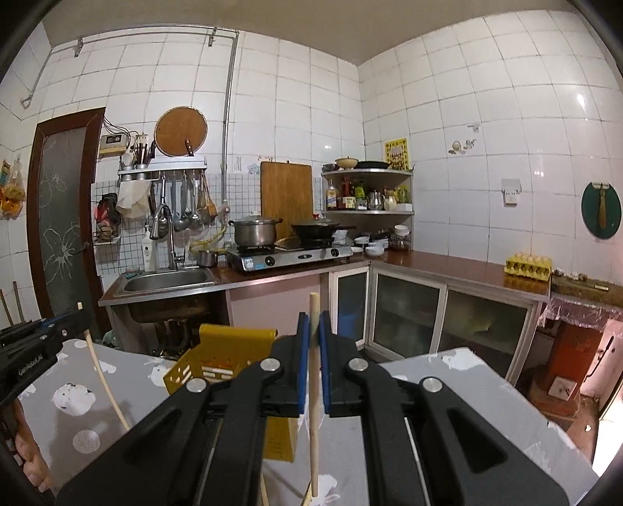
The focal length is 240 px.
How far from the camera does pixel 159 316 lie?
93.8 centimetres

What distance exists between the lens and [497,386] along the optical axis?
0.301 metres

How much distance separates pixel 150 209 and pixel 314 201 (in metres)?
1.250

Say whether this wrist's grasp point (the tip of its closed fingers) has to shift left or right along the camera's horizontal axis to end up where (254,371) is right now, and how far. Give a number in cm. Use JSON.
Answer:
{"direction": "left", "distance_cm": 2.1}

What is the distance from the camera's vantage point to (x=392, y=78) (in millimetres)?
1699

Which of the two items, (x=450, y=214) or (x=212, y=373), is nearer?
(x=212, y=373)

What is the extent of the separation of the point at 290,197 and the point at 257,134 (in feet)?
1.790

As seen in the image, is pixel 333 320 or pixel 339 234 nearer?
pixel 333 320

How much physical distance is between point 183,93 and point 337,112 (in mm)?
1364

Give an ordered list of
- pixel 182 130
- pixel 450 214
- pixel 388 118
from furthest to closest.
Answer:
pixel 388 118, pixel 450 214, pixel 182 130

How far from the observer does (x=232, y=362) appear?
0.939 feet

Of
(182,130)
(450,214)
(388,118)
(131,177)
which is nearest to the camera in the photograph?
(131,177)

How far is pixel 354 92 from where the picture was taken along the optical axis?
6.610 feet

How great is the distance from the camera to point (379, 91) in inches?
73.44

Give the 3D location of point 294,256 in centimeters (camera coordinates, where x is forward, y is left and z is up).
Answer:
(129.1, 9.8, -0.4)

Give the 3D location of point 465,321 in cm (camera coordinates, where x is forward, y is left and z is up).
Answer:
(102.6, -79.5, -34.1)

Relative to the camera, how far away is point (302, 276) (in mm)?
1318

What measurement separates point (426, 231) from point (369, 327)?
86.3 centimetres

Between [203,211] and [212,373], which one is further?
[203,211]

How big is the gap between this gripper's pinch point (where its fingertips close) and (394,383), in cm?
7.0

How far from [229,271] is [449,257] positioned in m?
1.489

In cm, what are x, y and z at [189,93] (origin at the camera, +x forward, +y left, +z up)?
(123.4, 86.6, 113.7)

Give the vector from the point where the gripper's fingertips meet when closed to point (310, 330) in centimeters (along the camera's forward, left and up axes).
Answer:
(-1.6, 0.2, 0.0)

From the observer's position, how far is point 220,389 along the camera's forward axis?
2.58 inches

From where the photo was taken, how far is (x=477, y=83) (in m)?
1.087

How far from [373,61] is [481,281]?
7.581 feet

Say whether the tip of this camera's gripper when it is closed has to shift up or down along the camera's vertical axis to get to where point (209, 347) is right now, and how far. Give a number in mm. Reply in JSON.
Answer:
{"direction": "down", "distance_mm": 86}
